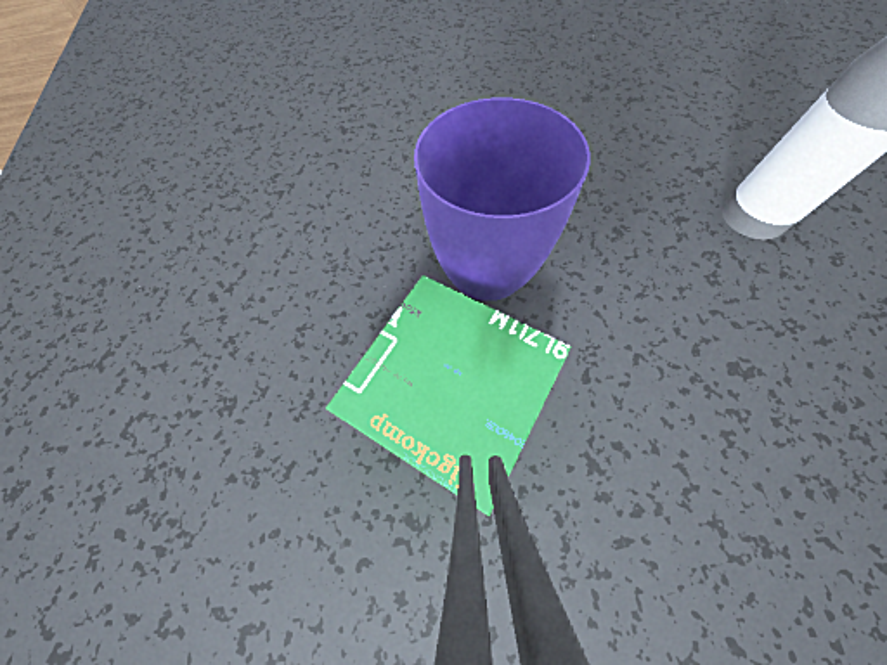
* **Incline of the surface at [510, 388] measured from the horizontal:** 0 deg
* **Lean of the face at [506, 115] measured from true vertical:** 0 deg
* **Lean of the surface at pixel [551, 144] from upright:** 1 deg
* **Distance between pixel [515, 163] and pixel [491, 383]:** 138 millimeters
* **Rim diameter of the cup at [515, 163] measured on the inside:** 79 millimeters
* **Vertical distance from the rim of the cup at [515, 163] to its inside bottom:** 90 millimeters
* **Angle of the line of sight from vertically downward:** 25 deg
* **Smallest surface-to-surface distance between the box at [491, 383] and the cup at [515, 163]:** 16 millimeters
